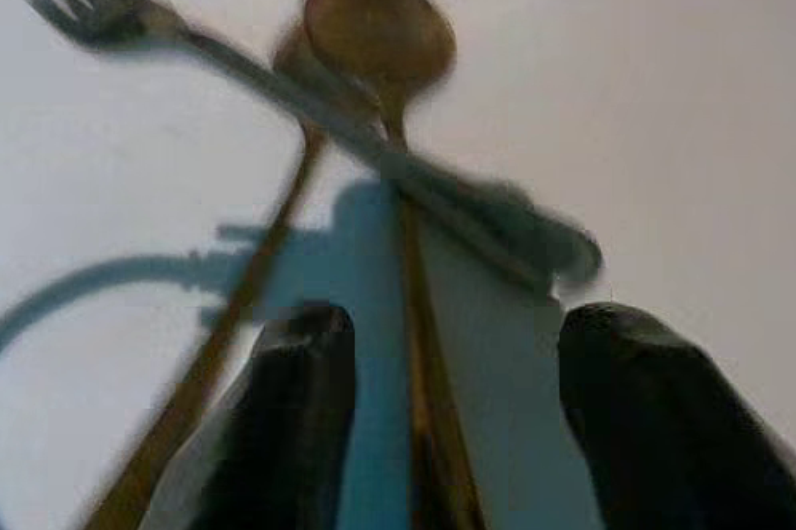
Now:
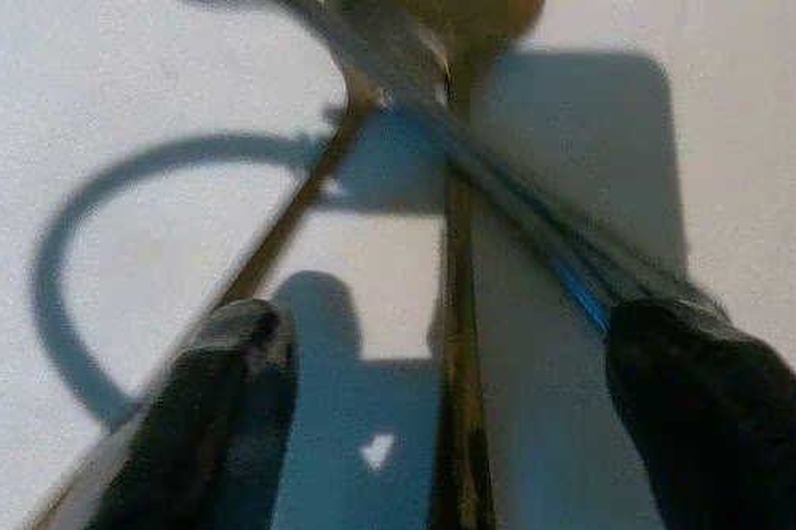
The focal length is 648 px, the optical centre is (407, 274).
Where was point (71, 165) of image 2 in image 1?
[50, 254]
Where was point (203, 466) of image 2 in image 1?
on the gripper
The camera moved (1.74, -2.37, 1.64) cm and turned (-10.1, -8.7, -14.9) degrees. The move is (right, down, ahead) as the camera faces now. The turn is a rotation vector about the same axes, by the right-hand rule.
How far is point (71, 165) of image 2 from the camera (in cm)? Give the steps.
In image 1: (50, 254)
Lens distortion: small
Corrected for the turn = (50, 254) rotated by (10.1, 8.7, 14.9) degrees = (190, 68)
Shift in x = 190 - 71 = 119 px
Pixels from centre = 190 - 407 = -217 px
Depth = (focal length * move right - pixels from centre * move ahead) / shift = (648 * 1.74 - (-217) * 1.64) / 119 = (1127.52 - (-355.88)) / 119 = 1483.4 / 119 = 12.5 cm
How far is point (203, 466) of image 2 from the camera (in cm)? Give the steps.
In image 1: it moves with the camera, so can't triangulate
Depth: about 6.3 cm
